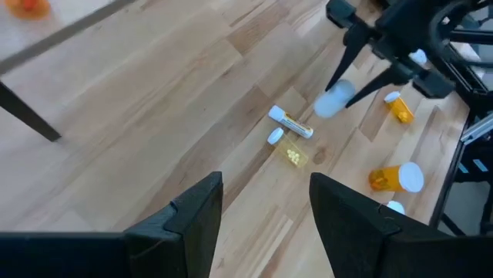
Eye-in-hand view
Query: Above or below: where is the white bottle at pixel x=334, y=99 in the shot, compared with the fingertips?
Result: Above
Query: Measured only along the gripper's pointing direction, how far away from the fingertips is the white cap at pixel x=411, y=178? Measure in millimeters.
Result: 235 mm
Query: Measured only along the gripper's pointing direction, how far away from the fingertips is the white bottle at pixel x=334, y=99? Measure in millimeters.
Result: 264 mm
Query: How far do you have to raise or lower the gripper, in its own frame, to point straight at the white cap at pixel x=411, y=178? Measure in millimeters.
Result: 125 mm down
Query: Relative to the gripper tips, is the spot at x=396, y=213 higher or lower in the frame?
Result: Lower
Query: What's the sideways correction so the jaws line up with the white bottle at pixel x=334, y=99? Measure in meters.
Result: 0.115 m to the right
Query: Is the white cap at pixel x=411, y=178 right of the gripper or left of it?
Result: Right
